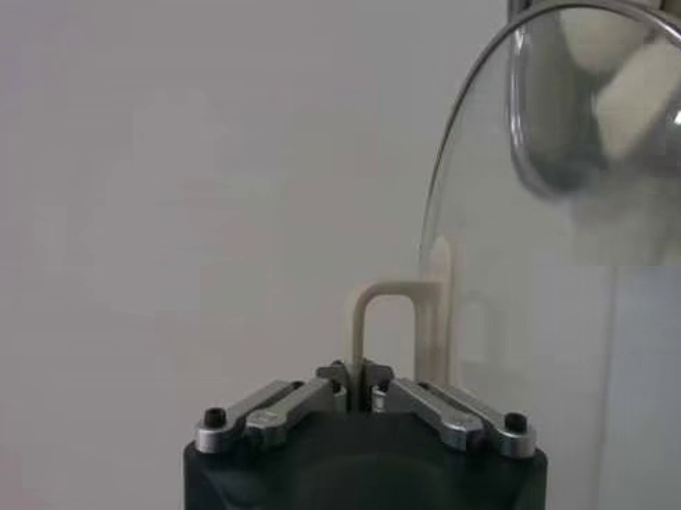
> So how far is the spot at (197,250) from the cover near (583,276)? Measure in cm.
49.7
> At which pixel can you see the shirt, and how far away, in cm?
Not visible.
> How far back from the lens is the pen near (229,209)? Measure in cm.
Not in this picture.
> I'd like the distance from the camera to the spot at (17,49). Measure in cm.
58.1
